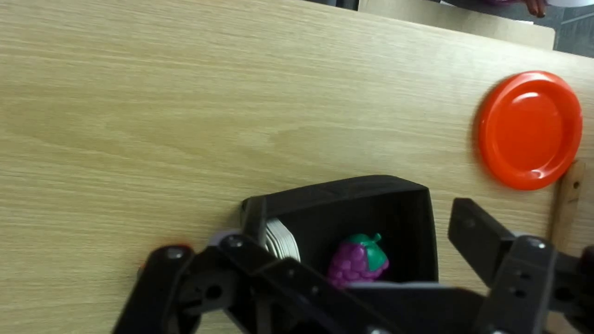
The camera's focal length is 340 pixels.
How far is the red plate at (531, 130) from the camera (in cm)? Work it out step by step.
Real size ≈ 13.4 cm
Edges: (501, 183), (555, 75)
Size in the image = √((555 − 501)² + (183 − 75)²) = 121 px
Depth = focal length × real size ÷ size in the image = 340 × 13.4 ÷ 121 = 37.7 cm
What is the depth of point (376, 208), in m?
0.346
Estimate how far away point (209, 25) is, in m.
0.303
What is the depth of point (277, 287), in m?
0.087
